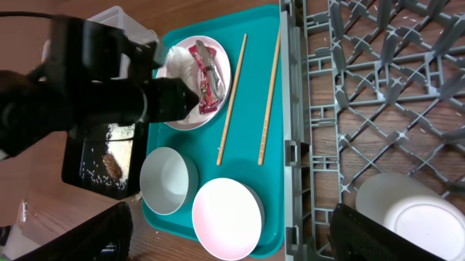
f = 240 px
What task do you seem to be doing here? You seem to be sorting tableware between a tray and a wire dish rack.
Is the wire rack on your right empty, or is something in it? It has something in it: a white, rounded piece of tableware.
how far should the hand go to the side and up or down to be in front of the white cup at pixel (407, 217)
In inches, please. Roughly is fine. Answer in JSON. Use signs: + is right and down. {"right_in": 5, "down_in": 3}
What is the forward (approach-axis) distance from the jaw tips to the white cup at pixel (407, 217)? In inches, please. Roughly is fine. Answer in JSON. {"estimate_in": 3}
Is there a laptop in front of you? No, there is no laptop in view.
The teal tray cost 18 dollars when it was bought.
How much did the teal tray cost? The teal tray cost 18 dollars.
